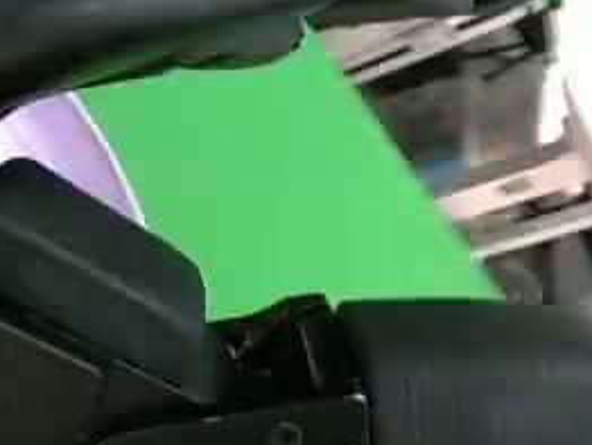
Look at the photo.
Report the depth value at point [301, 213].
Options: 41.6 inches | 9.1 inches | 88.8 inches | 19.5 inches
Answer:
19.5 inches
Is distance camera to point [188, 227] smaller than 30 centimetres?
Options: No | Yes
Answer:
No
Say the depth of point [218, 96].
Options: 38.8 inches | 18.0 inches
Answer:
18.0 inches
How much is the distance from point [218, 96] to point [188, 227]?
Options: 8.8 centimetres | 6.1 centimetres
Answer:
8.8 centimetres
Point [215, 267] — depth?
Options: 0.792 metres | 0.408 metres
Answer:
0.408 metres
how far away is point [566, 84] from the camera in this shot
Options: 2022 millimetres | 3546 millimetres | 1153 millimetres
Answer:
1153 millimetres
